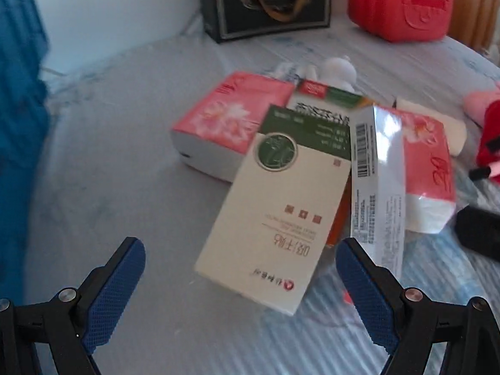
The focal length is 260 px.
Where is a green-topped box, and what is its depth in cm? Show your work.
Pixel: (275, 212)
Opposite edges: (233, 183), (331, 227)
Span in the image = √((331 - 233)² + (227 - 183)²) = 107 px
Physical span ≈ 7.3 cm
Depth = focal length · physical span / span in the image = 260 · 7.3 / 107 = 17.7 cm
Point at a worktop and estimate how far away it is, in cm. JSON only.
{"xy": [288, 365], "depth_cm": 14.3}
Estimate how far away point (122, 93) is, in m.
0.39
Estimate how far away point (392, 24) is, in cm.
42.6
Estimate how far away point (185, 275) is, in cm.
19.5
